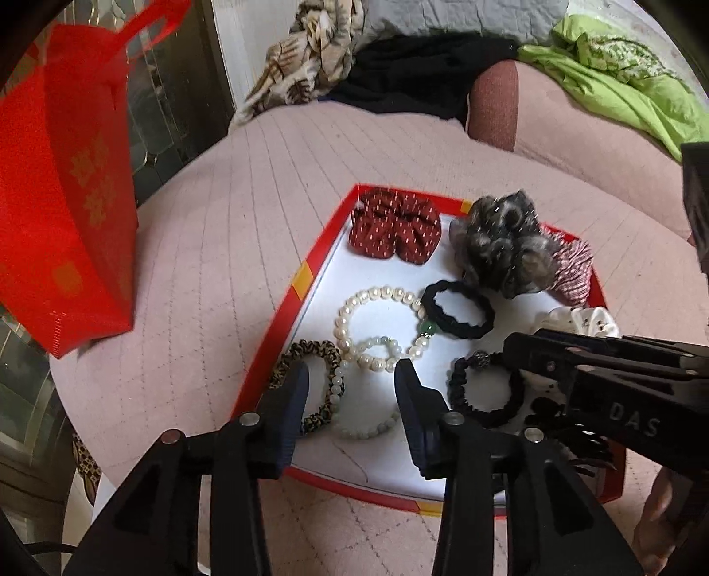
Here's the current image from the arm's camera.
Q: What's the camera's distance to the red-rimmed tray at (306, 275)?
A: About 203 millimetres.
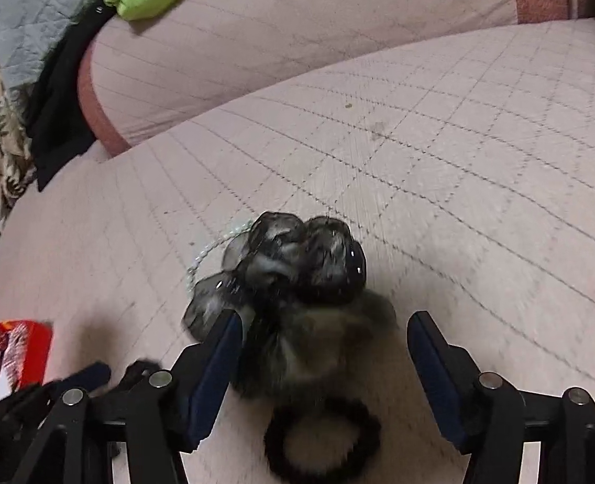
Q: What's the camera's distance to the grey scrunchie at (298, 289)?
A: About 143 millimetres.
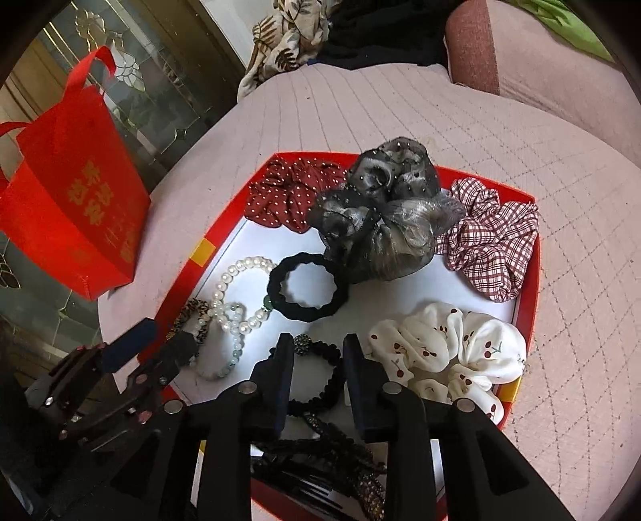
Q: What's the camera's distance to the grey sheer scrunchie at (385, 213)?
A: About 133 millimetres.
